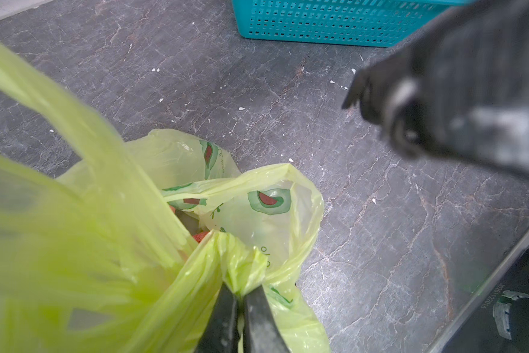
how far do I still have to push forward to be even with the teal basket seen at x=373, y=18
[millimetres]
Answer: The teal basket seen at x=373, y=18 is 294 mm ahead.
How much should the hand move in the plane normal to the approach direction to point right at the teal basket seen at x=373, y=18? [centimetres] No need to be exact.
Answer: It's 20 cm to the right and 13 cm up in the gripper's frame.
